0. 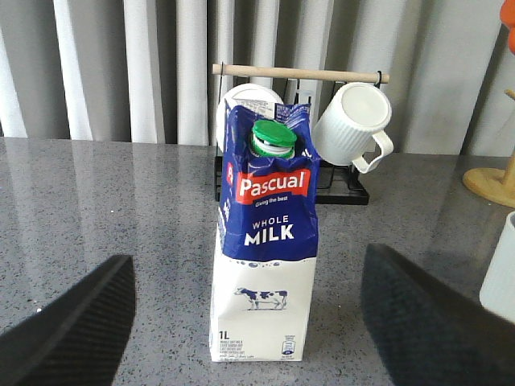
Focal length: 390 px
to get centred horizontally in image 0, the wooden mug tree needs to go left.
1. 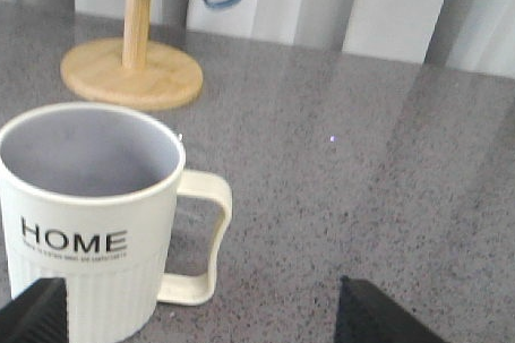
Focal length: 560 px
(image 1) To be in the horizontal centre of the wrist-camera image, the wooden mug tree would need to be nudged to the right.
